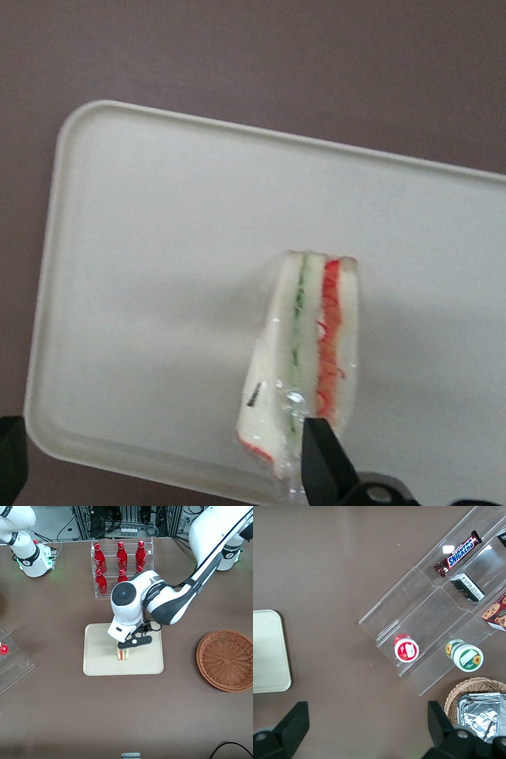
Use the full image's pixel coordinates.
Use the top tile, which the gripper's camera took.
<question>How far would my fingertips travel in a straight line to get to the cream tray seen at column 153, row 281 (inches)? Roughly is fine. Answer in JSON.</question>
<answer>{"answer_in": 7}</answer>
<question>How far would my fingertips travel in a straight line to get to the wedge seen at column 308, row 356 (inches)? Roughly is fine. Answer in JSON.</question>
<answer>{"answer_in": 6}</answer>
